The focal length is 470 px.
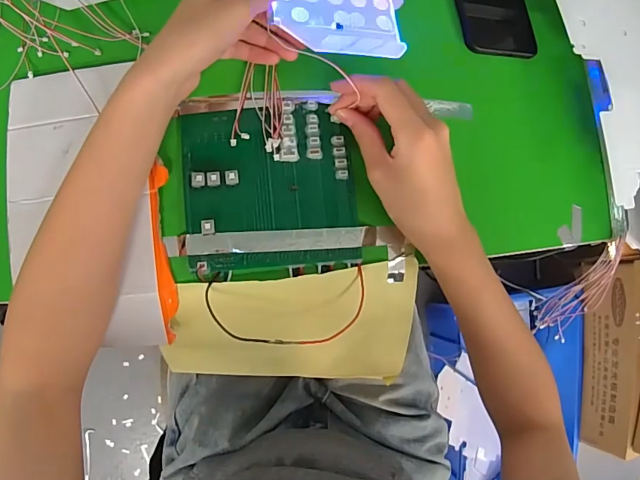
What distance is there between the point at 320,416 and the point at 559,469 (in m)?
0.243

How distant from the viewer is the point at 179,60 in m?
0.244

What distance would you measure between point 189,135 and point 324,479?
29.9 centimetres

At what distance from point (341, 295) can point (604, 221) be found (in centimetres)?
26.8

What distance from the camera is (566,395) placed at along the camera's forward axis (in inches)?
40.11

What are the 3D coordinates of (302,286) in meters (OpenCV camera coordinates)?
(-0.012, 0.032, 0.320)

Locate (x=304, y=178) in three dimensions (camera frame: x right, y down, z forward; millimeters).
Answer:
(-11, -43, 322)

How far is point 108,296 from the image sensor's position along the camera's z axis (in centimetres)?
26.8

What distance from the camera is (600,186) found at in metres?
0.380

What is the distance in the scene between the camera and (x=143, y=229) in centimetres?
29.7

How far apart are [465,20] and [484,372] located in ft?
0.963

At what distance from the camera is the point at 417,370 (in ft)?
1.523

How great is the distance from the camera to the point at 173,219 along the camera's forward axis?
1.003 ft

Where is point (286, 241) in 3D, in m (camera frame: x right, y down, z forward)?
(-0.023, 0.001, 0.315)

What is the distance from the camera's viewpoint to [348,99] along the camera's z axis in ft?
1.026

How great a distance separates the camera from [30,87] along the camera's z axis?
29.1cm

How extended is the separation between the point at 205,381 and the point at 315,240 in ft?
0.767

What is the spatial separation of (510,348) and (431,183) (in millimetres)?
140
